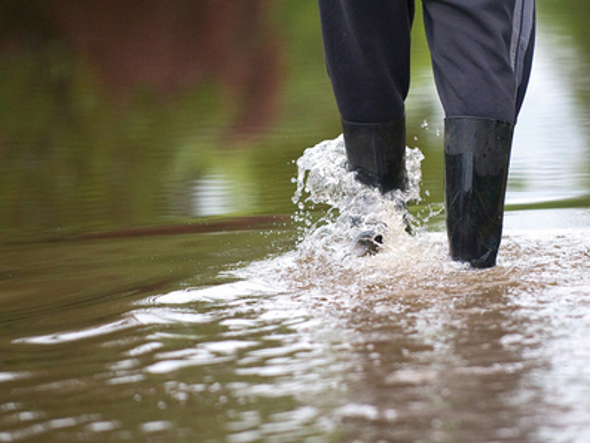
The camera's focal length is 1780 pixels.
What's the 3D distance the pair of rubber boot near (x=462, y=179) to pixel (x=497, y=110)?
Options: 0.17 m | 0.04 m | 0.08 m | 0.36 m
0.17 m

What's the straight distance from pixel (x=357, y=196) over to pixel (x=335, y=28)?
Options: 0.28 m | 0.71 m | 0.45 m
0.45 m

Give me the range from the camera to the pair of rubber boot.
Options: 2.65 m | 5.81 m | 1.79 m | 3.93 m
3.93 m

What distance is pixel (x=335, y=28) from the camera at?
Options: 2.19 m | 4.13 m | 7.78 m
4.13 m

camera to pixel (x=357, y=196) distance pls
Options: 4.35 m | 10.53 m | 6.77 m
4.35 m

Give the depth of pixel (x=497, y=110) relative to the camera.
Options: 3.91 m | 8.59 m | 1.78 m
3.91 m

depth of pixel (x=351, y=231)
Options: 3.05 m | 5.99 m | 4.27 m
4.27 m

